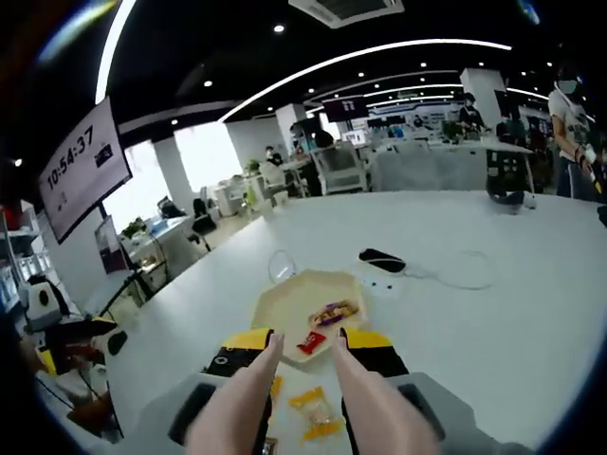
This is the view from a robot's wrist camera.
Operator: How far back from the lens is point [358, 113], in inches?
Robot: Approx. 93.2 inches.
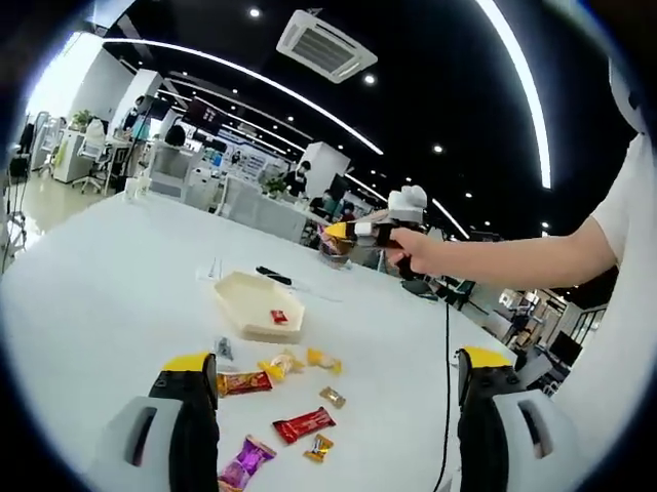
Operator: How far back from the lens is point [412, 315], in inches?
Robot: Approx. 37.7 inches.
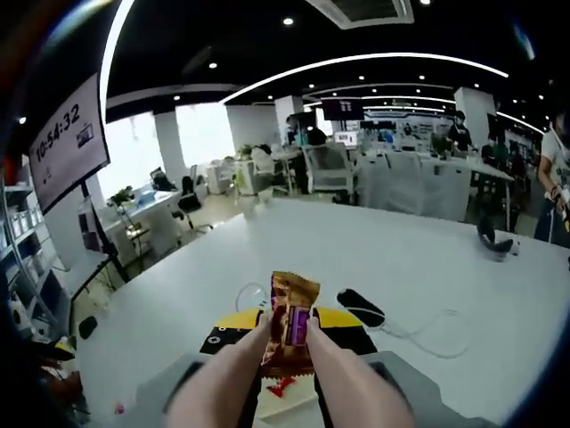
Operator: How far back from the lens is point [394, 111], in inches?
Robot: Approx. 174.6 inches.
